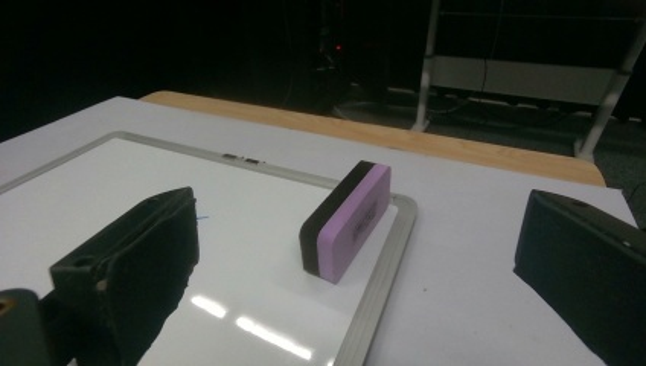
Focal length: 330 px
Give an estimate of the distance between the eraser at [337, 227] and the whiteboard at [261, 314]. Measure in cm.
8.3
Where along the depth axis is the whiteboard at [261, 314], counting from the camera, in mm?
237
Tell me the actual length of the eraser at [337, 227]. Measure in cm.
11.0
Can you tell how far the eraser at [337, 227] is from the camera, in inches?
9.2
